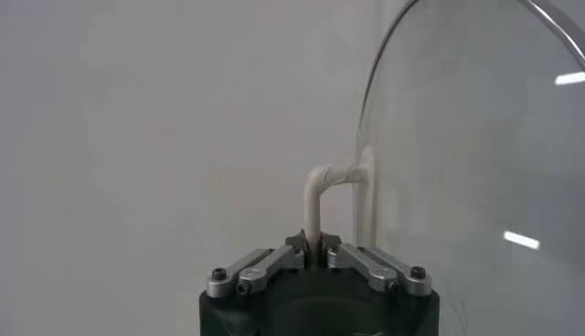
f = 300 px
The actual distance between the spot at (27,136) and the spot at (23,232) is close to 18.3 centimeters.
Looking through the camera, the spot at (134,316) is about 59.1 centimeters away.
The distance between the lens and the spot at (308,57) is 56.6 centimeters.
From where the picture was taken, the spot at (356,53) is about 56.6 centimeters away.
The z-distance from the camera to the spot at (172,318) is 59.5 centimeters.
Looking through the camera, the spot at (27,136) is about 56.1 centimeters away.
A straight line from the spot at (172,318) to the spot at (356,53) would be 63.0 centimeters long.
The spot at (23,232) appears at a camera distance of 57.0 centimeters.
